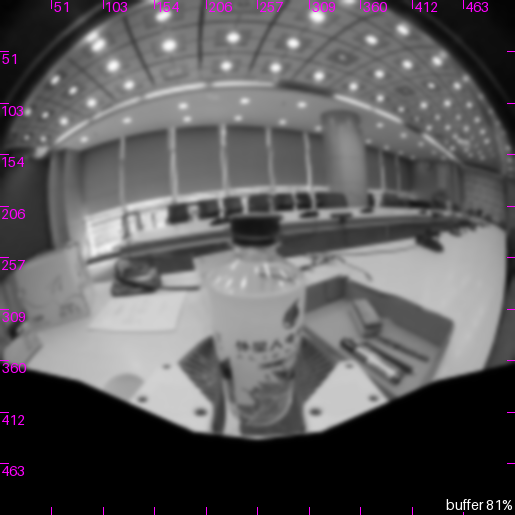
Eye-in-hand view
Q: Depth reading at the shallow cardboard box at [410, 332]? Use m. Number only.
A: 0.3
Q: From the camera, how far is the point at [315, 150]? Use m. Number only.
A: 5.9
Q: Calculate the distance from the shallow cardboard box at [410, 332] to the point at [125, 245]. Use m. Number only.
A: 2.1
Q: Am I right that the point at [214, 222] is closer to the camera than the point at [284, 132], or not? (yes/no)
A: yes
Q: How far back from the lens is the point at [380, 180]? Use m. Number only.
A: 7.1
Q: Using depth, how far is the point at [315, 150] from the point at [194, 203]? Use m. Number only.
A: 4.4
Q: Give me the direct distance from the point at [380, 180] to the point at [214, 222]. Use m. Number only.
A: 8.3
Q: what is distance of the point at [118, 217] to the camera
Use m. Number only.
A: 4.0
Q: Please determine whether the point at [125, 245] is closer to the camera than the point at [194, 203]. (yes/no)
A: yes
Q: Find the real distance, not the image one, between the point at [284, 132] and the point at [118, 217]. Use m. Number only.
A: 5.3
